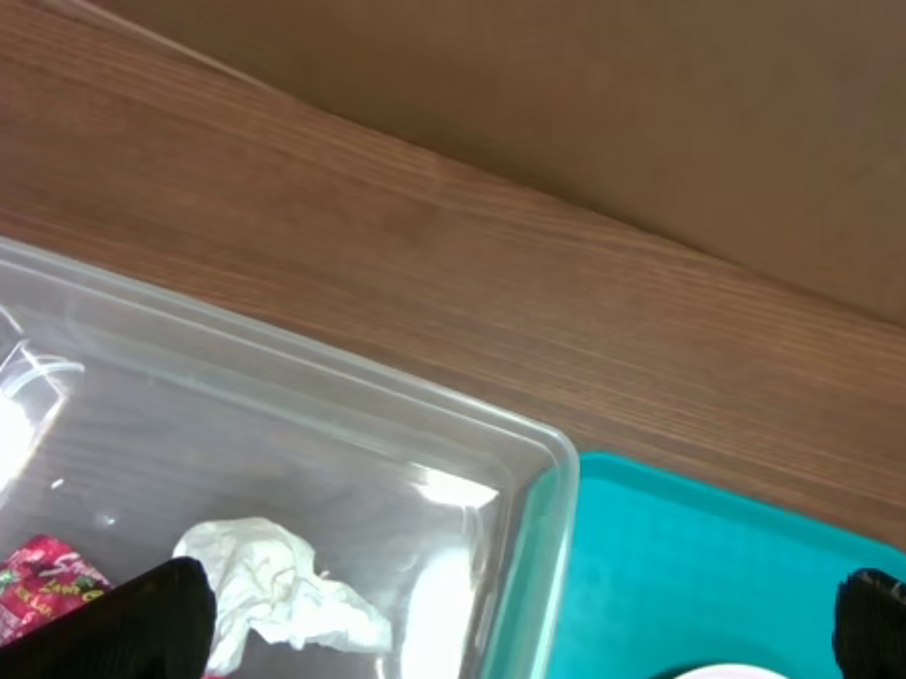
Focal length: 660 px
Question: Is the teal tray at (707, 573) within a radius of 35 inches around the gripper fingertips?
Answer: yes

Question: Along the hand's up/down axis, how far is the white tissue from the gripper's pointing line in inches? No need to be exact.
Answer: 7 down

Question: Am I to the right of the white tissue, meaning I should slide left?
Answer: yes

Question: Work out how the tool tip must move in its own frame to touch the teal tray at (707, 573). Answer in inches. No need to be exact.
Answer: 5 right, 9 down and 10 forward

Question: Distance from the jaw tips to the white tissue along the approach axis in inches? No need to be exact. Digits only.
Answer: 6

